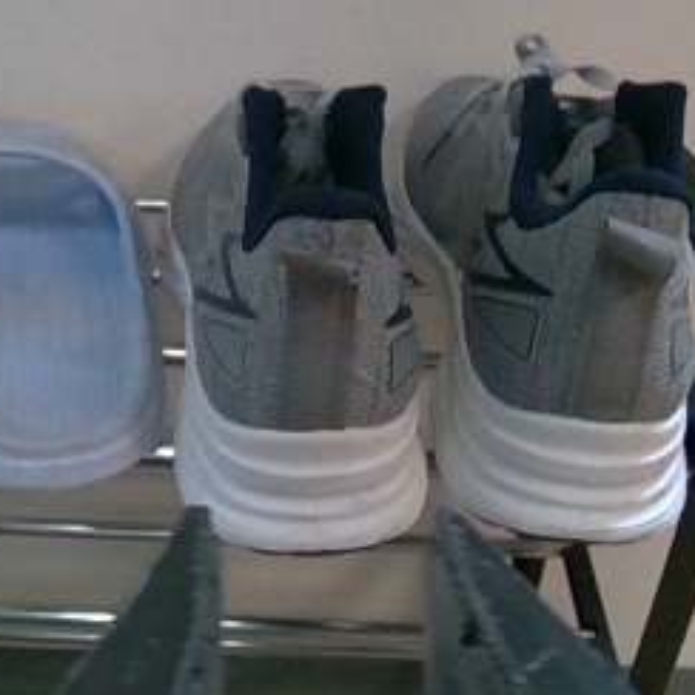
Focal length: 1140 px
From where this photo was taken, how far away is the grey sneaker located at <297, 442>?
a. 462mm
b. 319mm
b.
